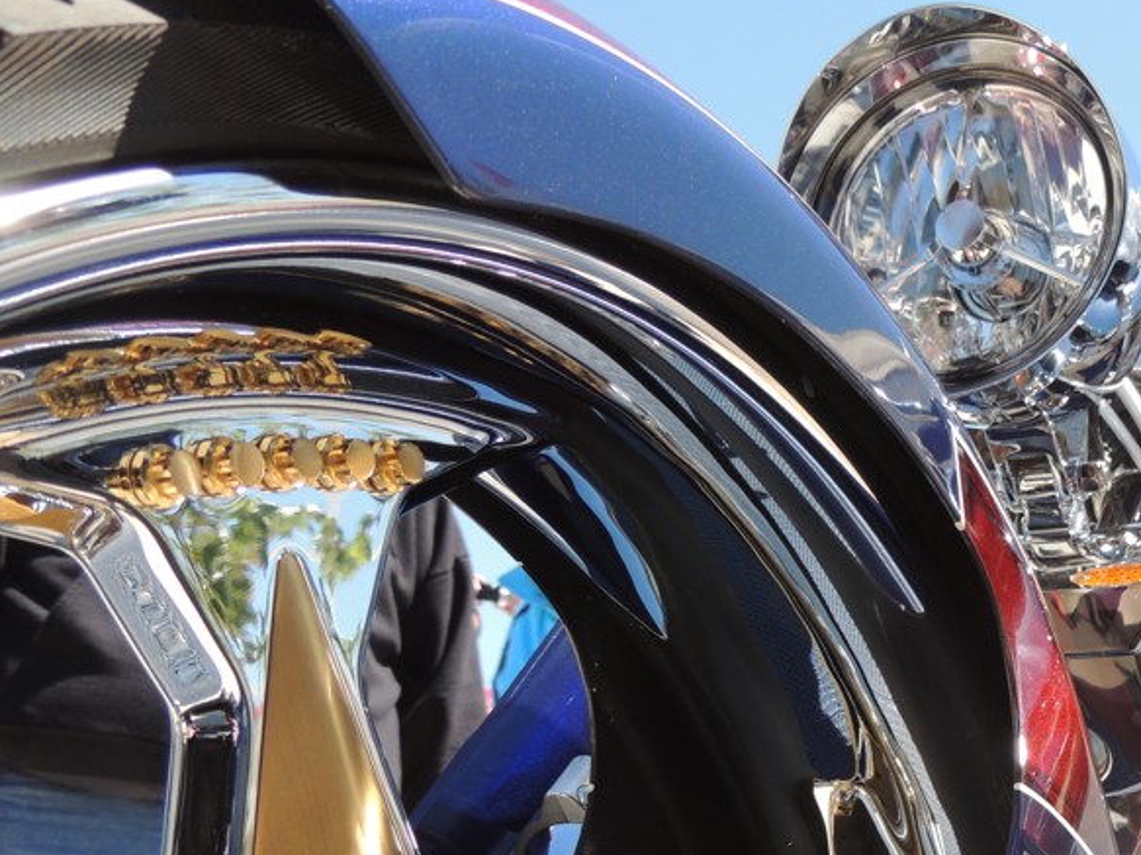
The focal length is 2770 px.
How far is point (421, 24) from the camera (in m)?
0.696
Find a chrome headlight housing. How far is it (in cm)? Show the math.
Location: (983, 202)
Edges: (866, 34), (1108, 382)
Size in pixels = √((1108 - 866)² + (382 - 34)²) = 424 px
Real size ≈ 16.9 cm
Distance from the camera = focal length · real size / size in pixels = 2770 · 16.9 / 424 = 110.4 cm
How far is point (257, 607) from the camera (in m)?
0.765
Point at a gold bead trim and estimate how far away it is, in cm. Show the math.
Location: (267, 468)
Edges: (106, 484), (423, 460)
Size in pixels = √((423 - 106)² + (484 - 460)²) = 318 px
Real size ≈ 8.7 cm
Distance from the camera = focal length · real size / size in pixels = 2770 · 8.7 / 318 = 75.8 cm
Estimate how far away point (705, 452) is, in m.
0.887
